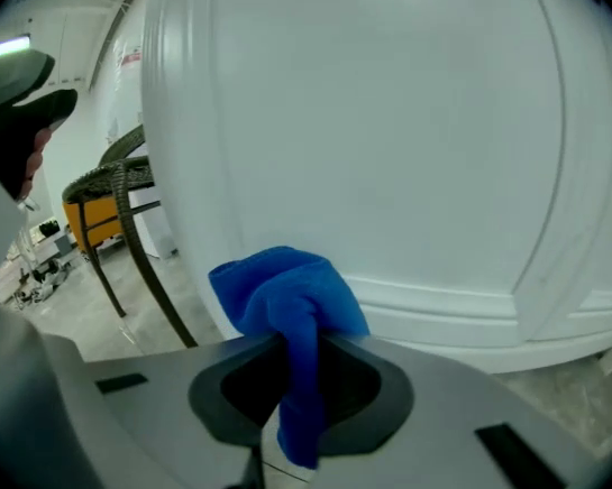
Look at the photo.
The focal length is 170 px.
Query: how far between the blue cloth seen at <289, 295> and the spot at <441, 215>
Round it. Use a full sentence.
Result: distance from the blue cloth seen at <289, 295> to the spot at <441, 215> is roughly 9 cm
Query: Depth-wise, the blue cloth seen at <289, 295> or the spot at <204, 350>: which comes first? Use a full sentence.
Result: From the camera's viewpoint, the closer of the blue cloth seen at <289, 295> and the spot at <204, 350> is the spot at <204, 350>.
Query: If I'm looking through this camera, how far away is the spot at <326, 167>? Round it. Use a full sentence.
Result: The distance between the lens and the spot at <326, 167> is 8 cm.
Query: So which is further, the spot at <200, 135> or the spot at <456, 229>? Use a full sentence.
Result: Comparing the spot at <200, 135> with the spot at <456, 229>, the object at greater depth is the spot at <200, 135>.
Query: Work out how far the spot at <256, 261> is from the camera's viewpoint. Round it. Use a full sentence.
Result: The spot at <256, 261> has a depth from the camera of 11 cm.
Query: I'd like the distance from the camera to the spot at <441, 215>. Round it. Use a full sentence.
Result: The z-distance from the camera to the spot at <441, 215> is 7 cm.
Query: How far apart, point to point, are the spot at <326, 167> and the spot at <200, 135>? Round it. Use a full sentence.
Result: A string stretched from the spot at <326, 167> to the spot at <200, 135> would measure 9 cm.
